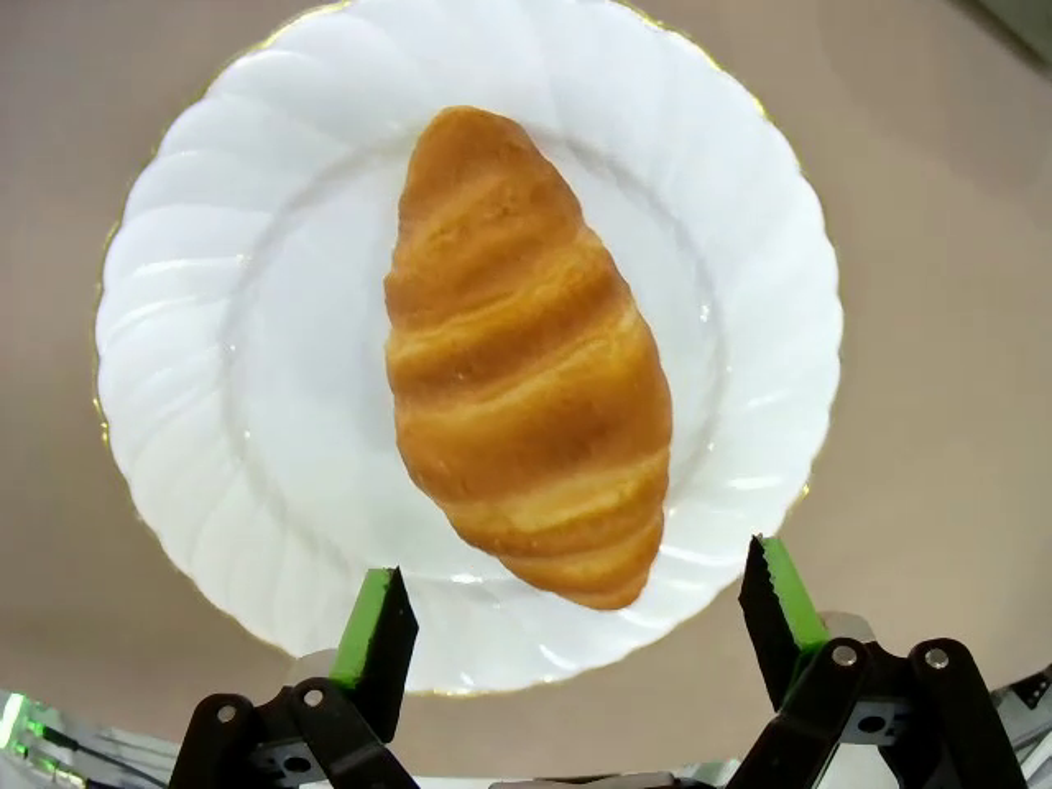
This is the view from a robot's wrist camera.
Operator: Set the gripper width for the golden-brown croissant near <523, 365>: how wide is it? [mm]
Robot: 65 mm
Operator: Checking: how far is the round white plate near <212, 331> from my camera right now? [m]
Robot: 0.144 m
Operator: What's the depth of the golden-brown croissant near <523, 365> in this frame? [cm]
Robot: 12.6 cm
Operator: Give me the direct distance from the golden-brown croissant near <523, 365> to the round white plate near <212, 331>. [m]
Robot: 0.086 m
